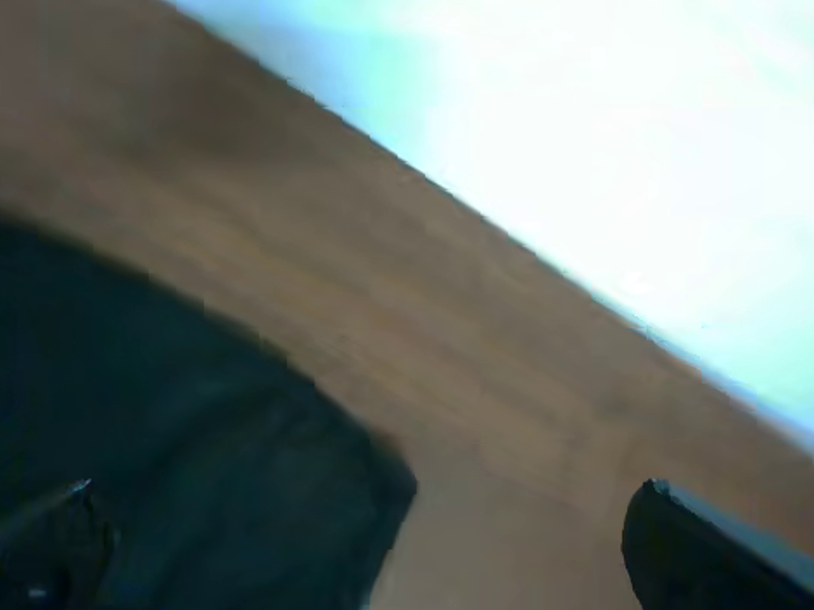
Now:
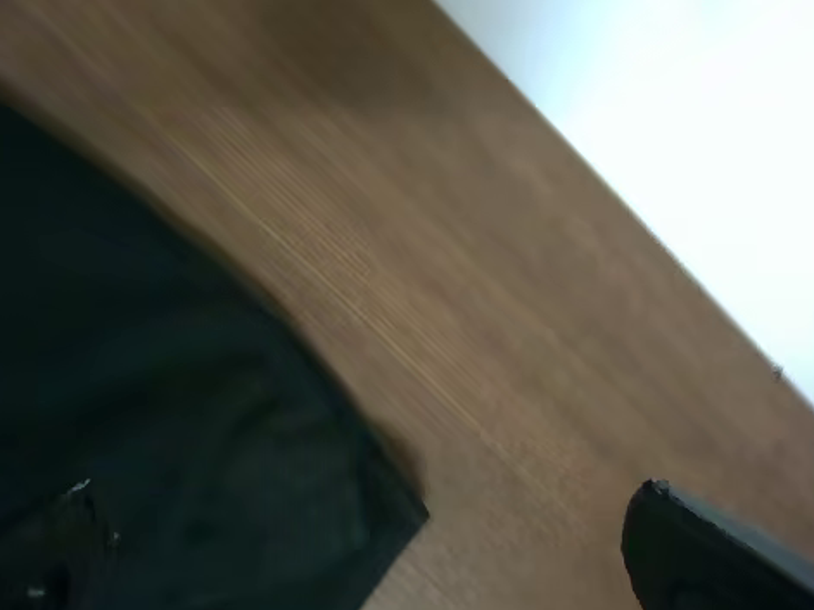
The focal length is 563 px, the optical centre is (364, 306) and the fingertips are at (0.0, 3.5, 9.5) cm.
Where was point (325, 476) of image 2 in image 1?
[335, 468]
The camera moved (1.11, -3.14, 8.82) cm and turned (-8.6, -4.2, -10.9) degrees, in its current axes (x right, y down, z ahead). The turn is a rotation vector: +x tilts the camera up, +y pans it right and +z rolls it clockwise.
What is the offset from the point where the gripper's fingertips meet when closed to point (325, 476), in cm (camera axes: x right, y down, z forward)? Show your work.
In image 1: (335, 468)
Lens distortion: small
Without the rotation = (335, 468) rotated by (8.6, 4.2, 10.9) degrees = (355, 376)
Disparity in y = 376 - 476 = -100 px
Pixels from centre = 376 - 306 = 70 px
Depth = (focal length · move down - pixels from centre · move ahead) / disparity = (563 · (-3.14) - 70 · 8.82) / (-100) = (-1767.82 - 617.4) / (-100) = -2385.22 / (-100) = 23.9 cm
Right of the camera = (x - centre x) · depth / focal length = (325 - 364) · 23.9 / 563 = -1.7 cm
Down from the camera = (y - centre y) · depth / focal length = (476 - 306) · 23.9 / 563 = 7.2 cm
From the fingertips = (right, down, depth) - fingertips = (-1.7, 7.2, 23.9) - (0.0, 3.5, 9.5) = (-1.7, 3.7, 14.4) cm
Is that point where the fingertips would close? no
